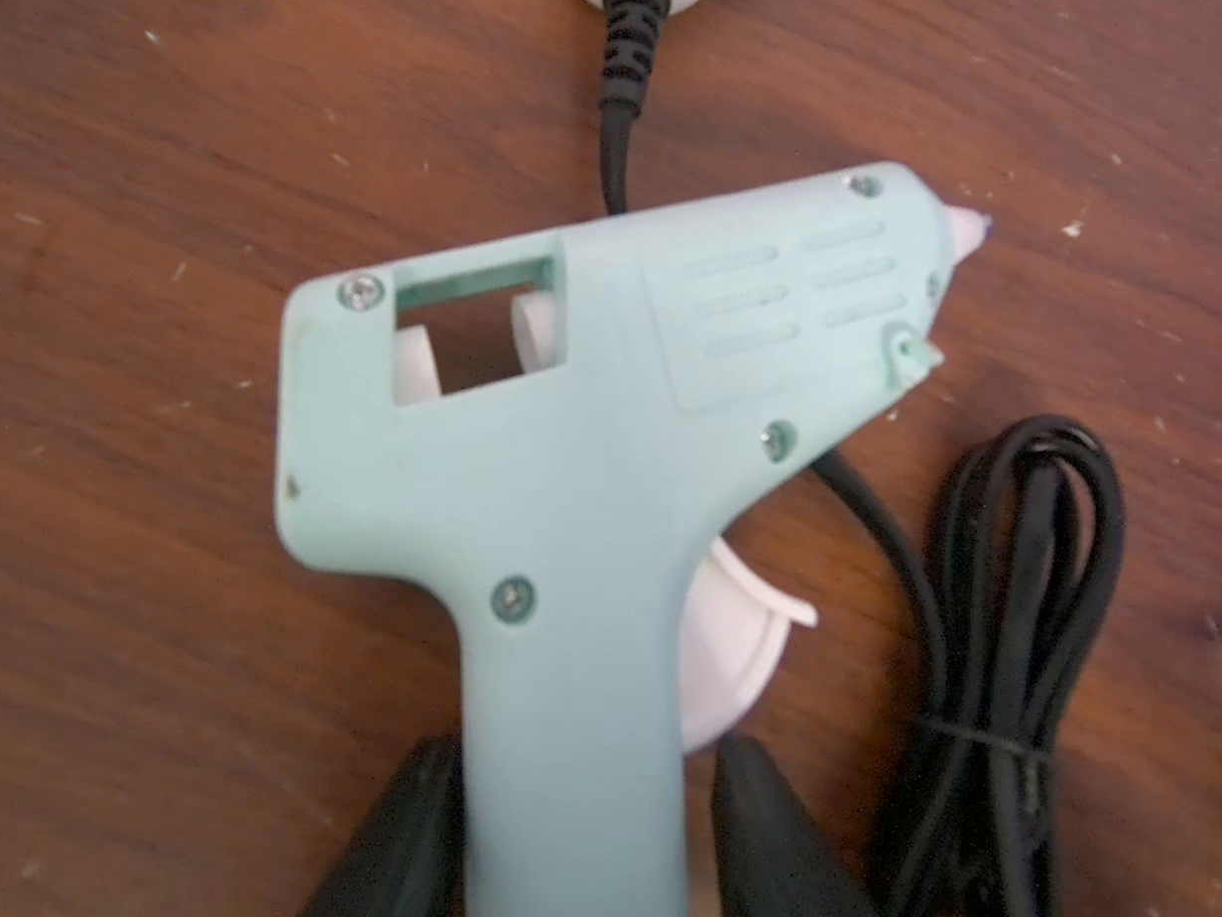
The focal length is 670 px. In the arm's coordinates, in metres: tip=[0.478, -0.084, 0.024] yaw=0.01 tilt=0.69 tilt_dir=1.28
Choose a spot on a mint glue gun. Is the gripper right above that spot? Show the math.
Mint glue gun: pixel (547, 451)
Going straight down, the gripper lands at: (573, 749)
Gap right in the image ≈ -0.009 m
Gap up in the image ≈ 0.038 m
Image right, in the arm's axes = (cos(yaw), sin(yaw)) = (cos(0.01), sin(0.01)) = (1.000, 0.010)
Image up, in the arm's axes = (-sin(yaw), cos(yaw)) = (-0.010, 1.000)
Move = gap right × image right + gap up × image up = -0.009 × (1.000, 0.010) + 0.038 × (-0.010, 1.000) = (-0.009, 0.038) m
New position = tip + move = (0.478, -0.084) + (-0.009, 0.038) = (0.469, -0.046) m
Length of the move = √((-0.009)² + 0.038²) = 0.039 m
Lined up (within 0.02 m)? 0.039 ≥ 0.02, so no
